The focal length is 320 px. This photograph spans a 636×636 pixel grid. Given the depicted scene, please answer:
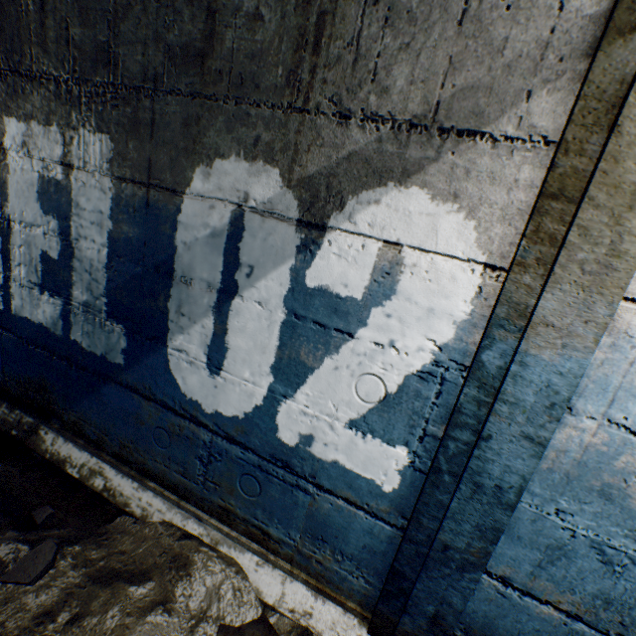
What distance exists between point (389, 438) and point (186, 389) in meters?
0.91

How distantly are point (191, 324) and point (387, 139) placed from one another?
102cm

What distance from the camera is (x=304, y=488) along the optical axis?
130 centimetres

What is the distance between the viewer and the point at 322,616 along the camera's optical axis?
1.32 meters

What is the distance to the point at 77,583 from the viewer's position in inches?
50.1

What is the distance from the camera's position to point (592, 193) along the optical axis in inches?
29.9

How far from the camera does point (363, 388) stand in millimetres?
1130

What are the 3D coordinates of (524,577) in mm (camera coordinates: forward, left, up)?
(1048, -679, -856)

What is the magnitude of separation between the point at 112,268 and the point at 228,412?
851 millimetres

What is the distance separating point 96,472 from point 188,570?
77cm

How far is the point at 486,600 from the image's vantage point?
1.11m

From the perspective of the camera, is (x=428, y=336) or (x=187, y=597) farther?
(x=187, y=597)

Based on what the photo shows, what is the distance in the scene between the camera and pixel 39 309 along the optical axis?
1719 millimetres

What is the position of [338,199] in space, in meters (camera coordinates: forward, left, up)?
(1.04, -0.07, 0.39)

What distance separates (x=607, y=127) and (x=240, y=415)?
146 centimetres

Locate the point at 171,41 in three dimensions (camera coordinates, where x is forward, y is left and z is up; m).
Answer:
(1.15, 0.53, 1.00)

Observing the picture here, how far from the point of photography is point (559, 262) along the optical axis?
0.81m

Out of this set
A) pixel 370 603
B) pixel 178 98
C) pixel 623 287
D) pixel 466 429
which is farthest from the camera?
pixel 370 603

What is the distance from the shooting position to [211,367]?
1.36 meters

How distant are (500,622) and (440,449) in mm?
678

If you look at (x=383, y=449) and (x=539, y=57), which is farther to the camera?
(x=383, y=449)

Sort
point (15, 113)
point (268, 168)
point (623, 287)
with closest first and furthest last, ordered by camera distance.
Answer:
point (623, 287) < point (268, 168) < point (15, 113)

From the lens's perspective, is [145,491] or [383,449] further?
[145,491]
